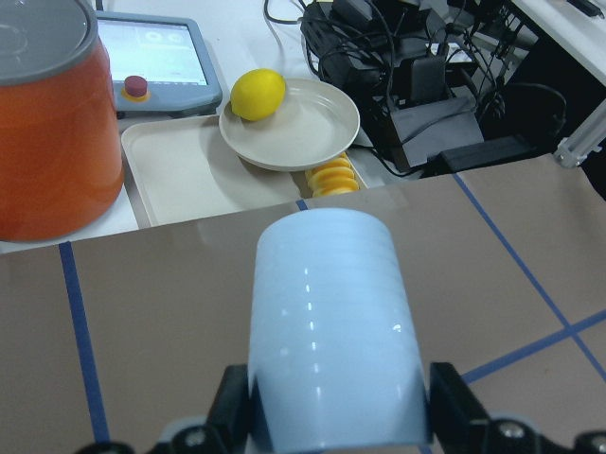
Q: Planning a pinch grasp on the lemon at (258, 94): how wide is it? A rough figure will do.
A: around 7 centimeters
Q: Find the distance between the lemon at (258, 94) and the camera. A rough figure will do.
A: around 61 centimeters
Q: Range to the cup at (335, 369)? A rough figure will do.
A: around 13 centimeters
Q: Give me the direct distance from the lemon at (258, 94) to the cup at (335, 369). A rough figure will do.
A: around 54 centimeters
